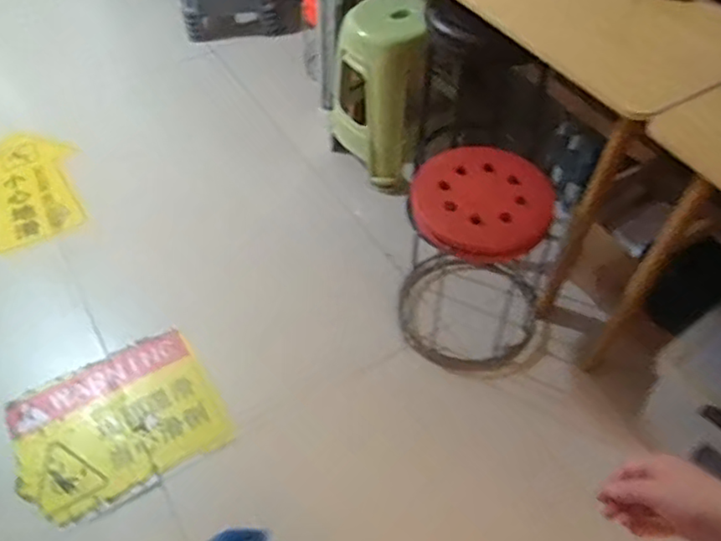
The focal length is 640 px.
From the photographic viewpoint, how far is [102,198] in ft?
7.015

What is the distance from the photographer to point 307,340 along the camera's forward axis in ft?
5.922

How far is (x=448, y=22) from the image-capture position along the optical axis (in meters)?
1.474

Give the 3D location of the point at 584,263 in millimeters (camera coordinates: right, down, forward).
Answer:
(628, -20, 1762)

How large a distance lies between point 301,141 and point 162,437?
1.171 metres

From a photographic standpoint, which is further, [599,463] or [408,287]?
[408,287]

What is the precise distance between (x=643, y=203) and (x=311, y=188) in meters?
1.052

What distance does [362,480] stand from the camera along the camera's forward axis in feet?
5.354

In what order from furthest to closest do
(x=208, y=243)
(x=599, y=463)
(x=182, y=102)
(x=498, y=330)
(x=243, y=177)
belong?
1. (x=182, y=102)
2. (x=243, y=177)
3. (x=208, y=243)
4. (x=498, y=330)
5. (x=599, y=463)

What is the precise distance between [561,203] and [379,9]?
82.2 centimetres

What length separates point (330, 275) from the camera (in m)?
1.914

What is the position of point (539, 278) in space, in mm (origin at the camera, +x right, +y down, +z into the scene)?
(515, 23, 1806)

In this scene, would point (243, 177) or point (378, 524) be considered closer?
point (378, 524)

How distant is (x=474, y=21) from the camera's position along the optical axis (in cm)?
143.6

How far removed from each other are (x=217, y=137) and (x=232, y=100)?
253mm

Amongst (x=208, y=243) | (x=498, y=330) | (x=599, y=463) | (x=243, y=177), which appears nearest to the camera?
(x=599, y=463)

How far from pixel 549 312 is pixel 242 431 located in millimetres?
887

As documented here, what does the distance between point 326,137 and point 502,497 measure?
1.332 m

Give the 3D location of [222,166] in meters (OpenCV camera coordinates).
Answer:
(-0.479, -0.362, 2.232)

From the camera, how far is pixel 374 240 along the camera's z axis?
6.449ft

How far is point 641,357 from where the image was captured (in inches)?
62.09

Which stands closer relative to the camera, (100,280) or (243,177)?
(100,280)

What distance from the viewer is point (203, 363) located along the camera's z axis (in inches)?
67.92
